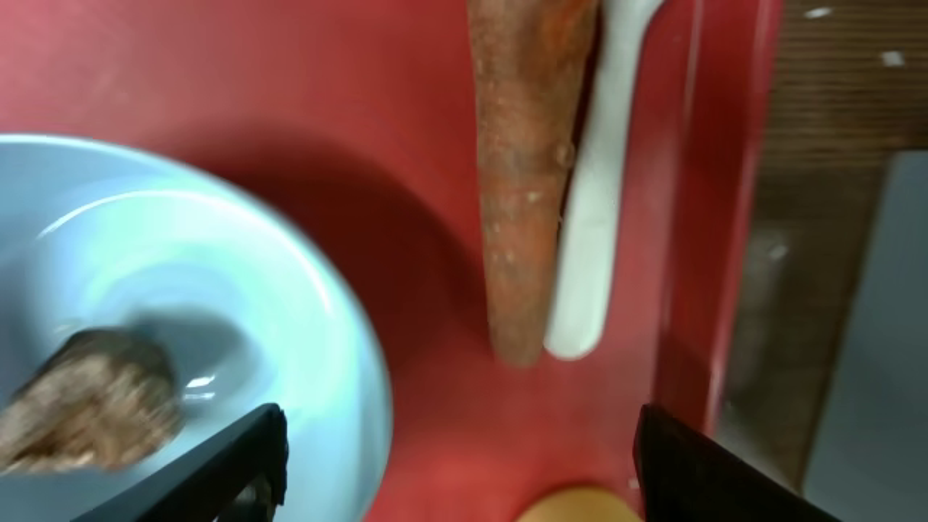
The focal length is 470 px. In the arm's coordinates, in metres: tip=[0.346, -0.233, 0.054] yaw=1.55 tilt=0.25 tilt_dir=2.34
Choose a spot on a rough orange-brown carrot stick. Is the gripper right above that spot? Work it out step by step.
Rough orange-brown carrot stick: pixel (529, 34)
Where the gripper would land: (429, 317)
Gap right in the image ≈ 0.019 m
Gap up in the image ≈ 0.079 m
Image right, in the arm's axes = (cos(yaw), sin(yaw)) = (cos(1.55), sin(1.55)) = (0.021, 1.000)
Image up, in the arm's axes = (-sin(yaw), cos(yaw)) = (-1.000, 0.021)
Move = gap right * image right + gap up * image up = 0.019 * (0.021, 1.000) + 0.079 * (-1.000, 0.021) = (-0.079, 0.021) m
New position = tip + move = (0.346, -0.233) + (-0.079, 0.021) = (0.267, -0.212) m
Distance to move = sqrt((-0.079)^2 + 0.021^2) = 0.082 m
Lined up (within 0.02 m)? 0.082 >= 0.02, so no
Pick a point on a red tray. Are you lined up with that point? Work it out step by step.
Red tray: pixel (305, 94)
Where the gripper would land: (429, 317)
Gap right in the image ≈ -0.033 m
Gap up in the image ≈ 0.067 m
Image right, in the arm's axes = (cos(yaw), sin(yaw)) = (cos(1.55), sin(1.55)) = (0.021, 1.000)
Image up, in the arm's axes = (-sin(yaw), cos(yaw)) = (-1.000, 0.021)
Move = gap right * image right + gap up * image up = -0.033 * (0.021, 1.000) + 0.067 * (-1.000, 0.021) = (-0.068, -0.032) m
New position = tip + move = (0.346, -0.233) + (-0.068, -0.032) = (0.278, -0.265) m
Distance to move = sqrt((-0.068)^2 + (-0.032)^2) = 0.075 m
Lined up (within 0.02 m)? 0.075 >= 0.02, so no
